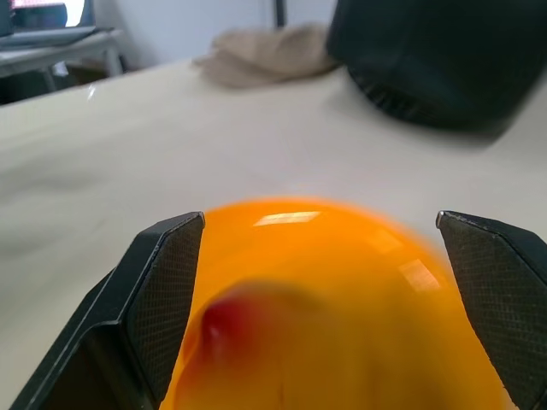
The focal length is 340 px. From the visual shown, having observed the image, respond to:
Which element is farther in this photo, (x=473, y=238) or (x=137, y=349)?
(x=473, y=238)

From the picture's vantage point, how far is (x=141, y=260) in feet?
0.23

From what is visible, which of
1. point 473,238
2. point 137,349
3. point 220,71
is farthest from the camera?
point 220,71

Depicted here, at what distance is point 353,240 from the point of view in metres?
0.22

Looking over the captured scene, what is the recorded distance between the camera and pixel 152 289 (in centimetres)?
6.6

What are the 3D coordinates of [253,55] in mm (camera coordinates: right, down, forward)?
(-23, -223, 499)

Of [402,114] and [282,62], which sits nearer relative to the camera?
[402,114]

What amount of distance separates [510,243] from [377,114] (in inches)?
14.23

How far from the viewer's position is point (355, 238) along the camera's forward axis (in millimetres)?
218

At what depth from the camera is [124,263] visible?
0.227 ft

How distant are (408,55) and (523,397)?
295 mm

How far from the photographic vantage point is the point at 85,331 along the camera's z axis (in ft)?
0.18

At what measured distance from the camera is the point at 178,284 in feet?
0.26

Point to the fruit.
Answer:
(232, 325)

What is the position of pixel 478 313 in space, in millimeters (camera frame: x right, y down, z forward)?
(52, 27, 82)

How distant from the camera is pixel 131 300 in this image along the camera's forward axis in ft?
0.20

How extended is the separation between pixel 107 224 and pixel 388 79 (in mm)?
282

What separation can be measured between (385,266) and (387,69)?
200mm
